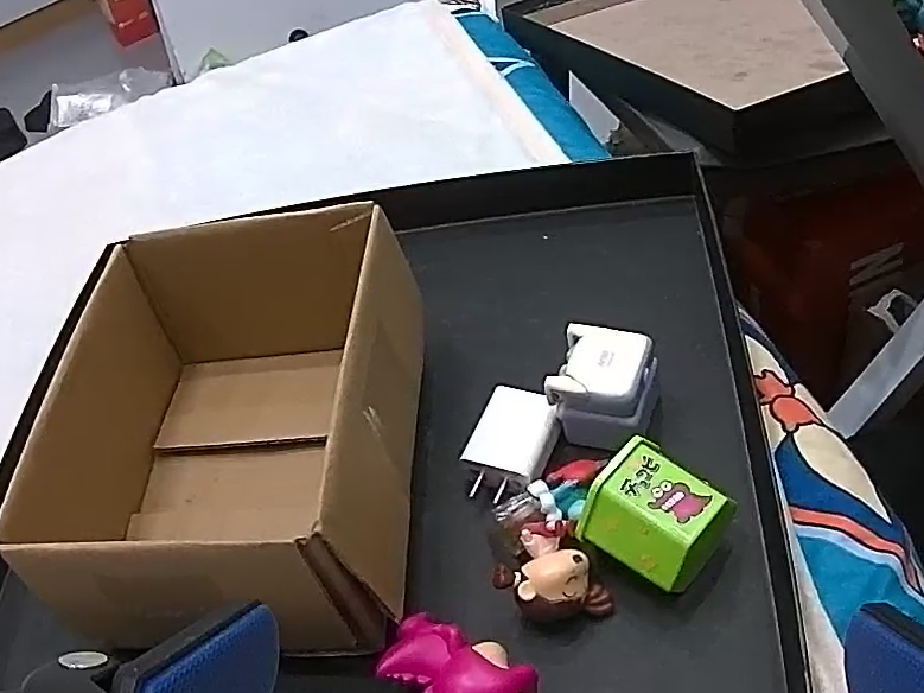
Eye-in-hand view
### Suppose the pink toy is moved to where the green cube seen at (655,515) now sits. Which way does it go in the image, right or left?
A. left
B. right
B. right

### If a reach ended at the pink toy instead of the green cube seen at (655,515), which way must the arm go to fix it, left or right?
A. left
B. right
B. right

